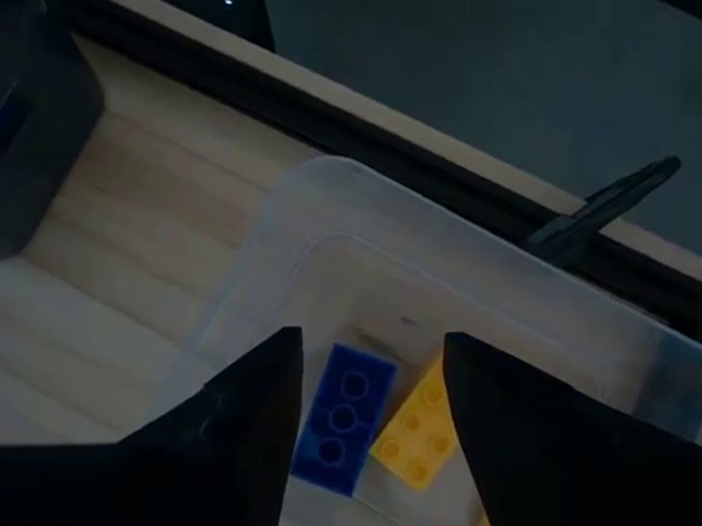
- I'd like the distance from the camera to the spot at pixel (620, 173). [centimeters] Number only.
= 115.9
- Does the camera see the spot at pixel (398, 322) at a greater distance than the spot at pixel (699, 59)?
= nope
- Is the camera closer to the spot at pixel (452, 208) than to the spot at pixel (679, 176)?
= yep
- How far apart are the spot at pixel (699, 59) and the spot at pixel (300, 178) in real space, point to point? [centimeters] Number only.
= 139.1
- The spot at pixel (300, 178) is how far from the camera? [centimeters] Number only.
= 26.8
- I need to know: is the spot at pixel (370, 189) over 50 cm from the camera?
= nope
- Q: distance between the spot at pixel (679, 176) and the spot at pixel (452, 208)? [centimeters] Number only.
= 118.3
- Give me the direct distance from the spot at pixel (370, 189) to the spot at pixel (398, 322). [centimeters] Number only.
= 7.6
